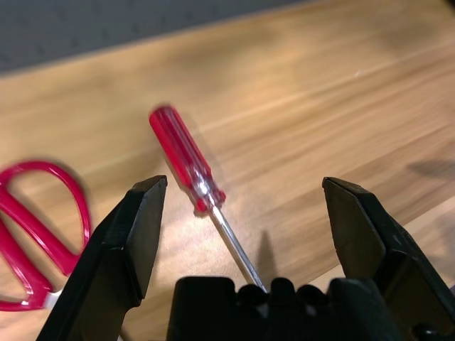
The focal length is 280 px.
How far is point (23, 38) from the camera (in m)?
0.198
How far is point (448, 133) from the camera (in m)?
0.256
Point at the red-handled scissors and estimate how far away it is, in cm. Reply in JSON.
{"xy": [43, 234], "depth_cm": 18.0}
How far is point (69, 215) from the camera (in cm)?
19.0
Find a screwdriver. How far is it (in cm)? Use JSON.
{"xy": [180, 153], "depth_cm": 19.8}
